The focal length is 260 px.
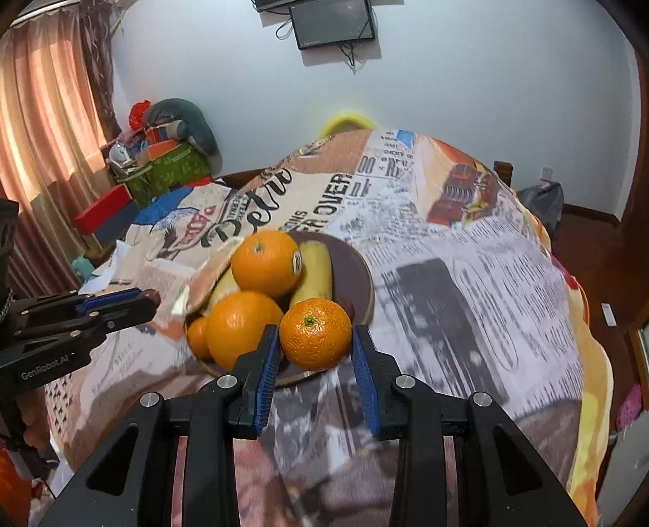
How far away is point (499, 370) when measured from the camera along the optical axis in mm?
173

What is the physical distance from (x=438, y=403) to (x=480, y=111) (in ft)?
5.04

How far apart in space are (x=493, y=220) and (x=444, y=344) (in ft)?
0.78

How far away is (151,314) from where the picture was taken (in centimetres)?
14.8

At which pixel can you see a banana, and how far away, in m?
(314, 273), 0.237 m

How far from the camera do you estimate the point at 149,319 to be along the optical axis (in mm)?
146

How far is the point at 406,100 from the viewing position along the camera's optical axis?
44.46 inches

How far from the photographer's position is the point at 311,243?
0.27 metres

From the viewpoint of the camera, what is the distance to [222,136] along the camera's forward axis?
1483 millimetres

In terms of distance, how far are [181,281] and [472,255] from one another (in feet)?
1.17

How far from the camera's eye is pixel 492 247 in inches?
10.75

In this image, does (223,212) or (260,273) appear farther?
(223,212)

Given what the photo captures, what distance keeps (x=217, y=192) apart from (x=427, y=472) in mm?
1073

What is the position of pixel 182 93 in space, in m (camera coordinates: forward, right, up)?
(1.289, -0.941, 1.161)

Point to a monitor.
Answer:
(330, 19)

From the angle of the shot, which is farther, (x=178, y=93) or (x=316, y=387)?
(x=178, y=93)

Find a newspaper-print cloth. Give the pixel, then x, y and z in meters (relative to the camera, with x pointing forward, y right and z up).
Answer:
(467,285), at (0.236, 0.145, -0.022)

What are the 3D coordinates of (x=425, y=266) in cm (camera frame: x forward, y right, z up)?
(25.9, 10.6, -0.3)

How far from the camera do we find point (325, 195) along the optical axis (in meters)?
0.47

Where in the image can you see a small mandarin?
(314,333)

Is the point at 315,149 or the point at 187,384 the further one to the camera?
the point at 315,149
